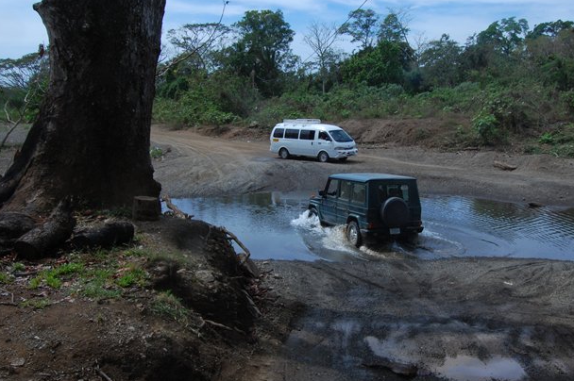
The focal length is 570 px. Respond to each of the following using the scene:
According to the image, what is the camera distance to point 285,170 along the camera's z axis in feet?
93.5

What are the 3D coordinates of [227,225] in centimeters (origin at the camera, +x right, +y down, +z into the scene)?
(-186, 112, 1802)

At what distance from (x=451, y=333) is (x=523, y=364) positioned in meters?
1.22

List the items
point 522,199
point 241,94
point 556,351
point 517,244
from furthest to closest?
point 241,94, point 522,199, point 517,244, point 556,351

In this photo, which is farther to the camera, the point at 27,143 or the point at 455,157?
the point at 455,157

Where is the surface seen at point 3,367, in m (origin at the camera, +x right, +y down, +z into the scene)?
(-2.23, 1.39, 4.53)

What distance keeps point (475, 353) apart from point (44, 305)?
502 cm

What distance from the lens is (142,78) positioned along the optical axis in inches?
361

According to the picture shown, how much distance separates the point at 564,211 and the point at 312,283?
513 inches

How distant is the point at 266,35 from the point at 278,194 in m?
39.8

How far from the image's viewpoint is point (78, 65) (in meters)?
8.71

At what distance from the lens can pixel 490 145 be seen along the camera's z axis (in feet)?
102

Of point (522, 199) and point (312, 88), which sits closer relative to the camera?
point (522, 199)

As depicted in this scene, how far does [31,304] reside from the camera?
18.0 feet

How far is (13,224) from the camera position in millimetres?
7127

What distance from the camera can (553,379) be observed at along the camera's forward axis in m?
6.16

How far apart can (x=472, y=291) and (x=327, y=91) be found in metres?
48.2

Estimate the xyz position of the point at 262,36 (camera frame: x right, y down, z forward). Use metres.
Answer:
(-2.53, -16.42, 60.84)

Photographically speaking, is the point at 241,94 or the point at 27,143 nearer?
the point at 27,143

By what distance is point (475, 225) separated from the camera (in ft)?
57.0

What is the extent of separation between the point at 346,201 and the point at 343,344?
7850mm

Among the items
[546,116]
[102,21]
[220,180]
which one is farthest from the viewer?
[546,116]

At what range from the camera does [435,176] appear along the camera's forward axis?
25867 mm
